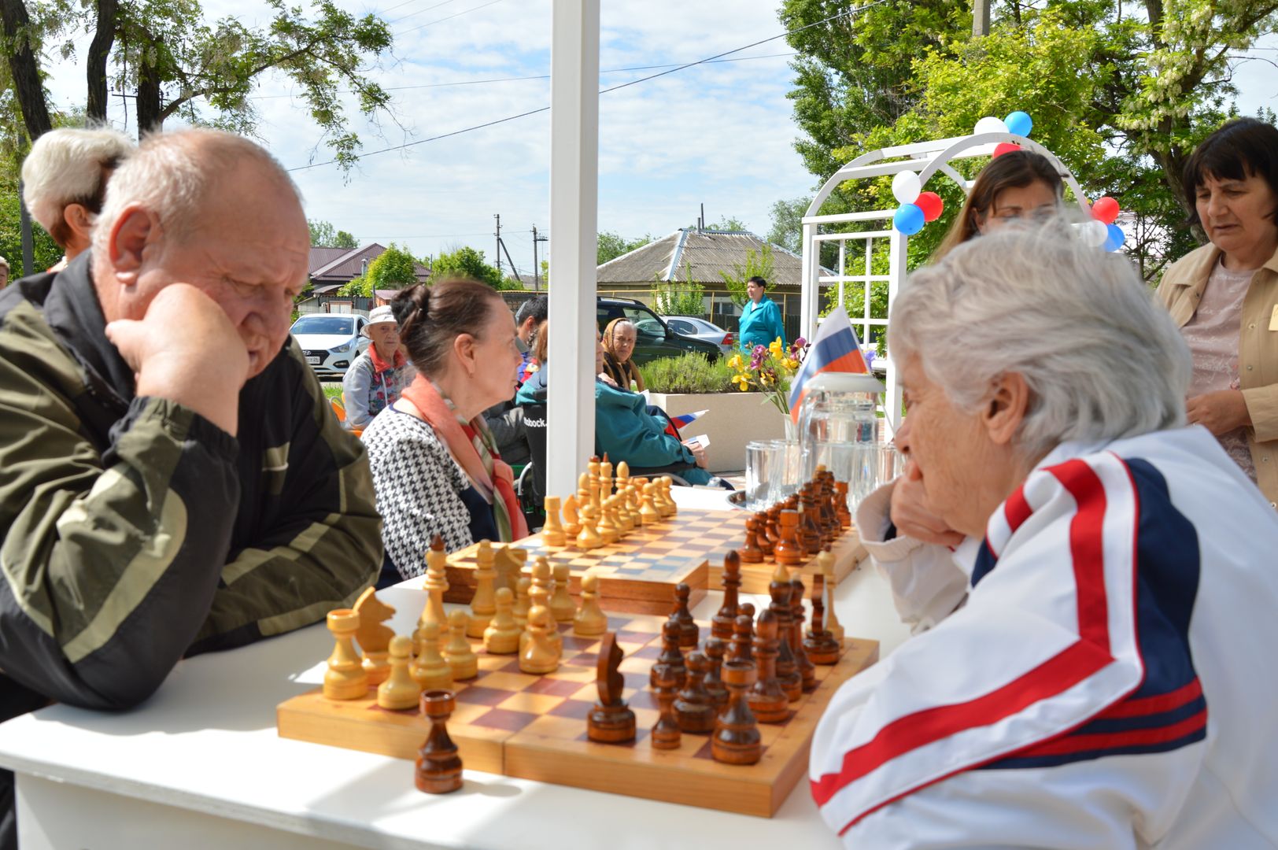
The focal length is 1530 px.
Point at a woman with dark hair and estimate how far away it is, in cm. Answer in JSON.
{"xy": [446, 426], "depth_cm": 385.6}
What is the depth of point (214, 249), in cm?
291.5
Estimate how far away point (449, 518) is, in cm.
372.8
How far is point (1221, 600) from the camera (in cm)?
246.1
